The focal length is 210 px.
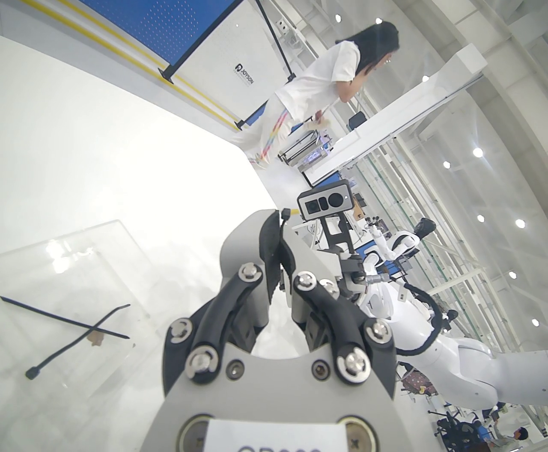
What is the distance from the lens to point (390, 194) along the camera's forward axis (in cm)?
535.2

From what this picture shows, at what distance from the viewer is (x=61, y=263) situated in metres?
0.15

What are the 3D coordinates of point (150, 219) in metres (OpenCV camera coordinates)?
(-0.160, -0.008, 0.248)

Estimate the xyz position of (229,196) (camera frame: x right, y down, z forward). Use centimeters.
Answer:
(-11.1, -6.7, 45.8)

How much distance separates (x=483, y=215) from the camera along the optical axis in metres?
4.31

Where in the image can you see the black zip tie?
[284, 213]

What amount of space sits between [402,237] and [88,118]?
2766 millimetres

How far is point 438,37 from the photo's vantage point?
314.6 centimetres

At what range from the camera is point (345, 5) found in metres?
3.92

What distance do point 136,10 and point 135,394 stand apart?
2308 millimetres

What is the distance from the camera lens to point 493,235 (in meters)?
4.24

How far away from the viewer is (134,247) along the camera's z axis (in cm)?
21.4

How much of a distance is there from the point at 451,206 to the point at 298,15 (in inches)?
218.10

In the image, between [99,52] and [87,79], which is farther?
[99,52]

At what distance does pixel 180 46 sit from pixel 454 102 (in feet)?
15.59

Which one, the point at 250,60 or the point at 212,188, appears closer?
the point at 212,188

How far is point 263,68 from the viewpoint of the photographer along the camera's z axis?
254.7 centimetres

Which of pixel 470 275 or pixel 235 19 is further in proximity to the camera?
pixel 470 275
